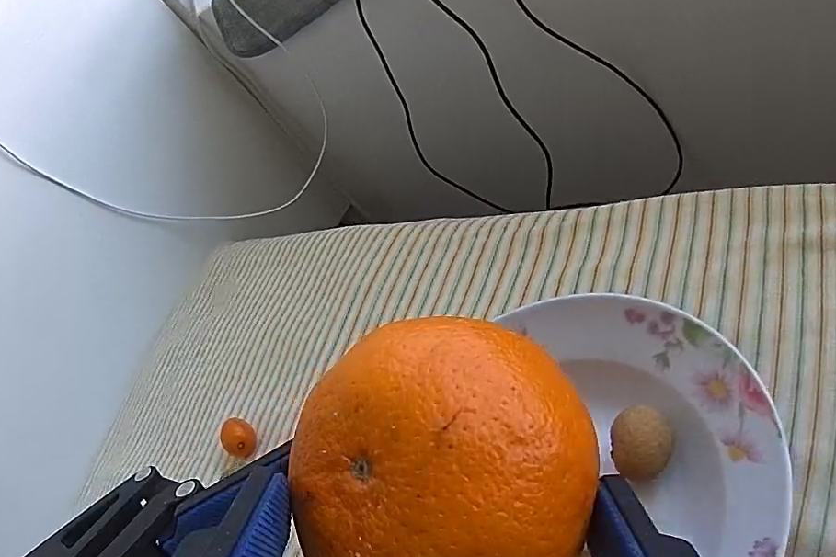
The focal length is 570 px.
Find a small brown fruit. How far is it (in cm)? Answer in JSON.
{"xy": [640, 434], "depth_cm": 18.6}
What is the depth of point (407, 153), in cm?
53.7
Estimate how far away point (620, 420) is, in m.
0.195
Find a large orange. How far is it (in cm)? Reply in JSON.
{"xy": [446, 446], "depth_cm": 9.5}
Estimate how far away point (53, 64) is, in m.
0.401
